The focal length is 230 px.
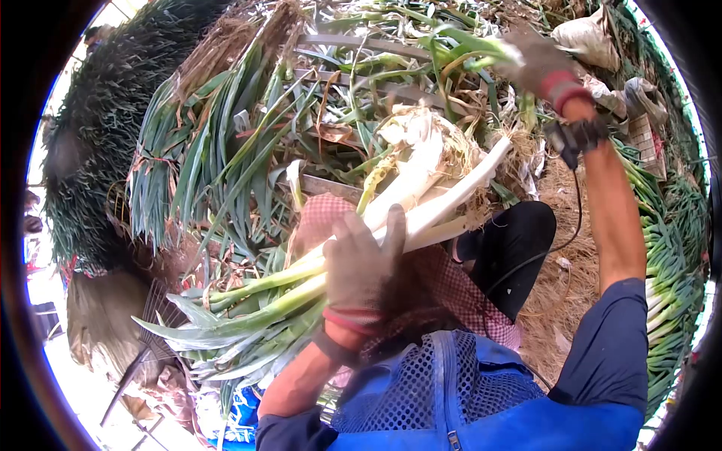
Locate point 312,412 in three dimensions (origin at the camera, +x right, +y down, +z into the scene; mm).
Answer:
(-88, 254, 234)

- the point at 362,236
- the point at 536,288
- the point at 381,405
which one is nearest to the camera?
the point at 381,405

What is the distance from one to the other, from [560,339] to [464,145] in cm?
64.8

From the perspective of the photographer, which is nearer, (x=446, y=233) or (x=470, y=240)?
(x=446, y=233)

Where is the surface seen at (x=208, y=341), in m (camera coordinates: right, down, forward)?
(-0.250, 0.168, 0.243)

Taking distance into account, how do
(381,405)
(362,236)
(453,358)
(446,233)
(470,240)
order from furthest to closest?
(470,240), (446,233), (362,236), (453,358), (381,405)

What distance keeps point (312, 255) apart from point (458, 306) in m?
0.288

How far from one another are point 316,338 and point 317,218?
17.8 centimetres

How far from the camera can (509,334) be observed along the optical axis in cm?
37.8

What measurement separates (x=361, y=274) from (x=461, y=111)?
51.5 centimetres

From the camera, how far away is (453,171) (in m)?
0.317

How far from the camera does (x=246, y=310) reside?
0.319m

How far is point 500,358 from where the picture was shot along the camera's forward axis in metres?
0.239

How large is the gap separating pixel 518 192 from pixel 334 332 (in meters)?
0.888

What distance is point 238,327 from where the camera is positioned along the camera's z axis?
25.2 cm

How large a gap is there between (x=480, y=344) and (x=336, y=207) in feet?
0.937

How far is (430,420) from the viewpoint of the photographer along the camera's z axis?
6.22 inches

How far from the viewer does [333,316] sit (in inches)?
10.37

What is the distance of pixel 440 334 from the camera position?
0.237m

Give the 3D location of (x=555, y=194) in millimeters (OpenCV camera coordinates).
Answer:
(700, -135, 694)

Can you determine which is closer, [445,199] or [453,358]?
[453,358]

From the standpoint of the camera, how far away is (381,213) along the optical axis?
323 millimetres

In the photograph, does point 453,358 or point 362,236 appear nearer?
point 453,358
